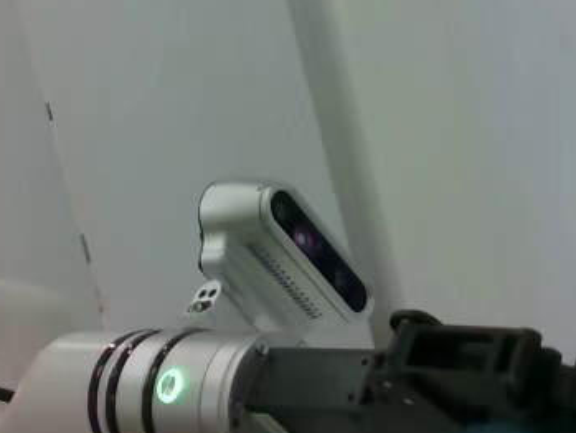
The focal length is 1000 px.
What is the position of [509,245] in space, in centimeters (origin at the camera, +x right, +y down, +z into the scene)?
(22.3, 2.9, 100.2)

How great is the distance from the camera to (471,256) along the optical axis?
1.11 metres

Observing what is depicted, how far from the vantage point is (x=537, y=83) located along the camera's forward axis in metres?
0.85

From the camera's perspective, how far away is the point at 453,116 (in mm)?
1046

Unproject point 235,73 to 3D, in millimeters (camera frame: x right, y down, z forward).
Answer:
(-77, -207, 1444)

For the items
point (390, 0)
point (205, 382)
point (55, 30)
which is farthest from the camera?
point (55, 30)

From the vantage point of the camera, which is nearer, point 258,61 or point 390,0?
point 390,0

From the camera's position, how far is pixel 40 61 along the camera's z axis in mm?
1441

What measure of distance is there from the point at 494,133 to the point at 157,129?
0.62 m

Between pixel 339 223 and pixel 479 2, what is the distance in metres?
0.60

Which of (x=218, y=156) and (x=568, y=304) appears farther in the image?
(x=218, y=156)

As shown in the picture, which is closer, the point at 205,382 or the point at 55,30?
the point at 205,382

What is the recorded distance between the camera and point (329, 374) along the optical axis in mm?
362

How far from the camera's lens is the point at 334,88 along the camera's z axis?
1433 mm

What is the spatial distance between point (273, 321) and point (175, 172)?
1.02 metres

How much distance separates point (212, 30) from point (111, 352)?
1.08m

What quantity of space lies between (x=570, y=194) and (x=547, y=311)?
6.04 inches

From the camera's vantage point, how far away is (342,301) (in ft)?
1.48

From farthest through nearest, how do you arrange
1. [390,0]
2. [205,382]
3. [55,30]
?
[55,30], [390,0], [205,382]

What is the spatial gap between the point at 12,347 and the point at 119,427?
8.1 cm

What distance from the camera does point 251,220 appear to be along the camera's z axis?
1.422ft

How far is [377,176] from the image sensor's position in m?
1.35

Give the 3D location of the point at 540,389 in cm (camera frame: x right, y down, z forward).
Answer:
(7.7, 5.2, 30.5)
